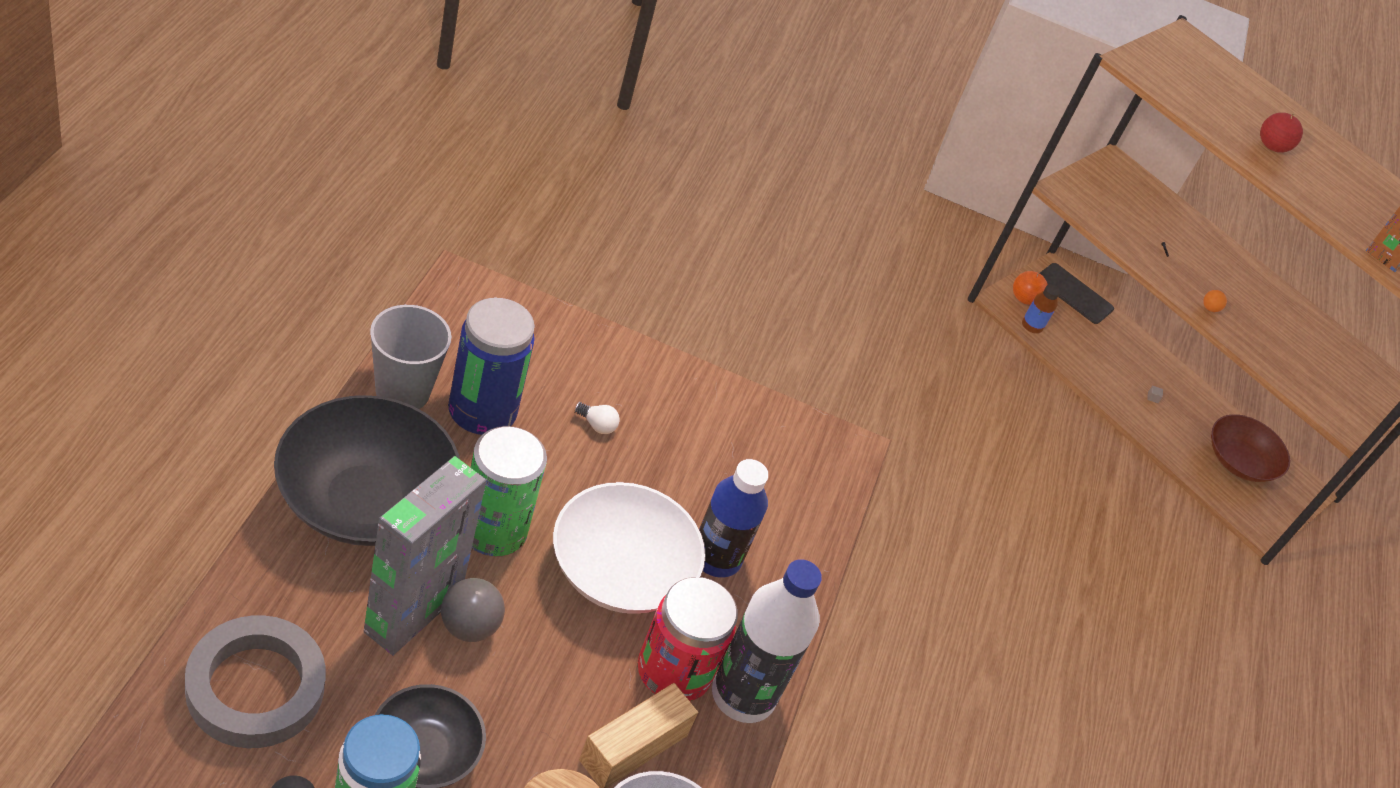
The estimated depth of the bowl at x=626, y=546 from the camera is 4.9 ft.
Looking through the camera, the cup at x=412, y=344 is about 5.1 ft away.
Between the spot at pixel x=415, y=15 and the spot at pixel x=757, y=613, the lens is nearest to the spot at pixel x=757, y=613.
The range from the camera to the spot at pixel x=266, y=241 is 9.0 ft.
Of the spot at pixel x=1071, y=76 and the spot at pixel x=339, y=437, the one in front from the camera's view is the spot at pixel x=339, y=437.
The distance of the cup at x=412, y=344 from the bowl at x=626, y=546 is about 1.0 ft.
